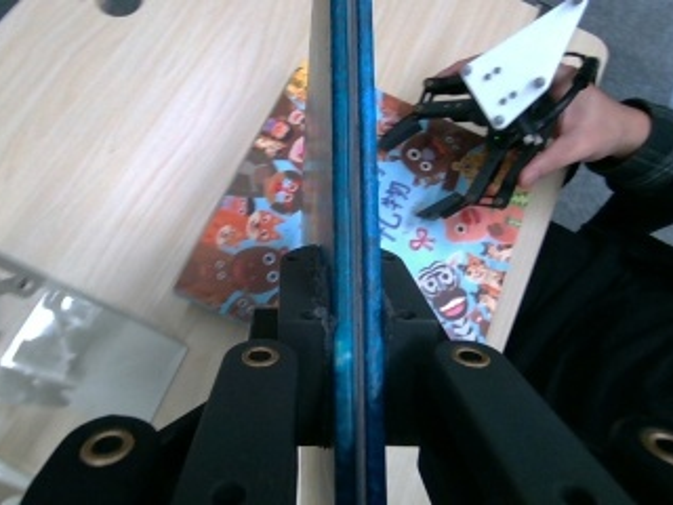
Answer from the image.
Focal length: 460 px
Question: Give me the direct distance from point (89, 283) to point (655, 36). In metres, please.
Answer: 1.810

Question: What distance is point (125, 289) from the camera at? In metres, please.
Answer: 0.393

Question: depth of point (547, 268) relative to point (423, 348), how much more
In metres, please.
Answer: 0.487

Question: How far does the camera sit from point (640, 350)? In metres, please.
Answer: 0.454

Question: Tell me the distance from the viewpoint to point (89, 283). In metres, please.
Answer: 0.389

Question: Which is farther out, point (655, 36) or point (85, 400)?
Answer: point (655, 36)

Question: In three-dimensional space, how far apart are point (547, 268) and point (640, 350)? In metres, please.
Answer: 0.139

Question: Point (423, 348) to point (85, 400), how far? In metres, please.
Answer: 0.374

